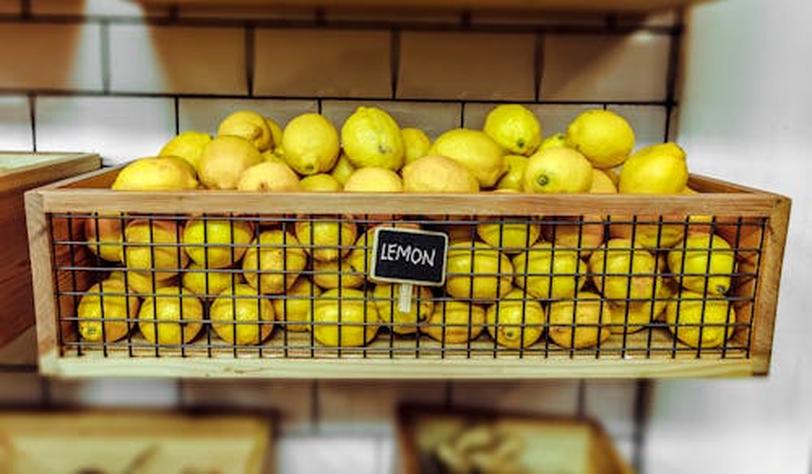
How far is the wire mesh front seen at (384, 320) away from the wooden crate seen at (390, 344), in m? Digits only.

0.028

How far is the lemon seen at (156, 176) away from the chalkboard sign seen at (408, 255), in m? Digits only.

0.269

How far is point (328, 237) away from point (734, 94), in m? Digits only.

0.521

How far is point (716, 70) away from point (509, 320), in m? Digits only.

0.445

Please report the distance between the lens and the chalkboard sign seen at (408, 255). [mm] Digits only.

1064

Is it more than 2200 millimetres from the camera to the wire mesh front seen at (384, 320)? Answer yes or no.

No

